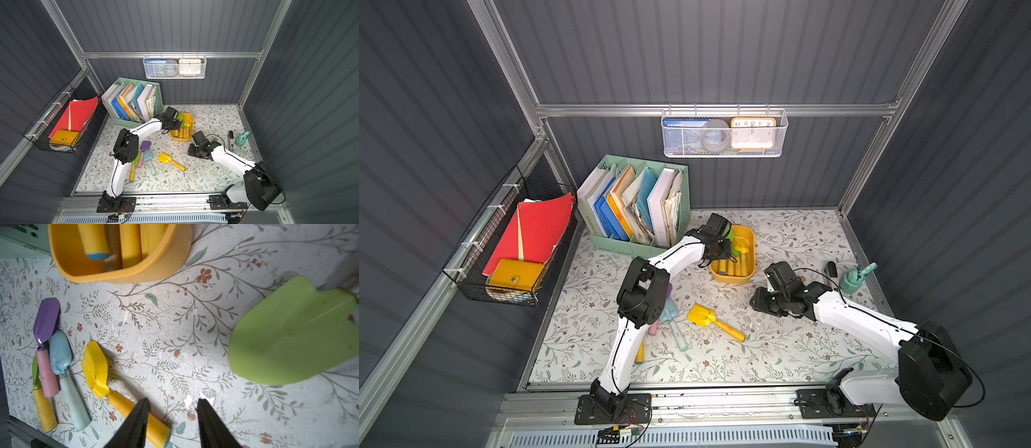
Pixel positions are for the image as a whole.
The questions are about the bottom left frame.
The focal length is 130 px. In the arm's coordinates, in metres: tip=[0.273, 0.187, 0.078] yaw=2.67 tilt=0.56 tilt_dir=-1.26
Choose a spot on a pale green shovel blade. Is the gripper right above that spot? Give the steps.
Pale green shovel blade: at (291, 332)
Spot straight below the gripper: (197, 372)
Gap right in the image ≈ 0.088 m
Gap up in the image ≈ 0.050 m
Image right, in the arm's axes = (cos(yaw), sin(yaw)) = (cos(2.67), sin(2.67)) = (-0.891, 0.454)
Image up, in the arm's axes = (-sin(yaw), cos(yaw)) = (-0.454, -0.891)
Move = gap right · image right + gap up · image up = 0.088 · (-0.891, 0.454) + 0.050 · (-0.454, -0.891) = (-0.101, -0.005) m
Target = tip + move = (0.273, 0.187) + (-0.101, -0.005) = (0.172, 0.182) m
Length of the move = √((-0.101)² + (-0.005)²) = 0.101 m
Lined up (within 0.02 m)? 0.101 ≥ 0.02, so no
